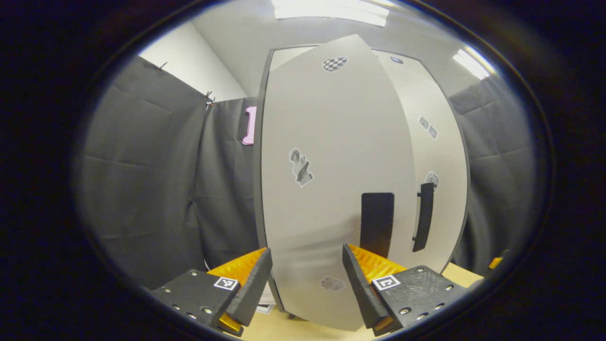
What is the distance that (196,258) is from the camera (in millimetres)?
604

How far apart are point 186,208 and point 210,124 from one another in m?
0.676

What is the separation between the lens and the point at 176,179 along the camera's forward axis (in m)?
0.646

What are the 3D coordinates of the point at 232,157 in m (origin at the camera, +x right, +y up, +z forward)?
(-0.435, 0.100, 0.852)

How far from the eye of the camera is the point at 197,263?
591 millimetres

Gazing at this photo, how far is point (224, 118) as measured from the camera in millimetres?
923

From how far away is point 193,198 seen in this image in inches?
30.10

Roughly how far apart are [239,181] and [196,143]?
0.454 metres

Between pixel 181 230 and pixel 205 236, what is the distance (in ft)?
0.587

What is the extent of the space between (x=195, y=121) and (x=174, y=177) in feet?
1.614

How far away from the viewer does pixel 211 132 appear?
2.900 feet

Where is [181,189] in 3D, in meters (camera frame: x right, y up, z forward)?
(-0.719, -0.113, 0.677)

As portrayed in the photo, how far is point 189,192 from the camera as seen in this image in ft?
2.419

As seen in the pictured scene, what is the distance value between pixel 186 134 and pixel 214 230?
0.720 metres

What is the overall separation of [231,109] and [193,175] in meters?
0.604

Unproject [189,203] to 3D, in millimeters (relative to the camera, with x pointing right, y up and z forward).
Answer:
(-699, -220, 716)

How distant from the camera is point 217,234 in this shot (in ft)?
2.391

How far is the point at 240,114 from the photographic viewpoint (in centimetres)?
93.9
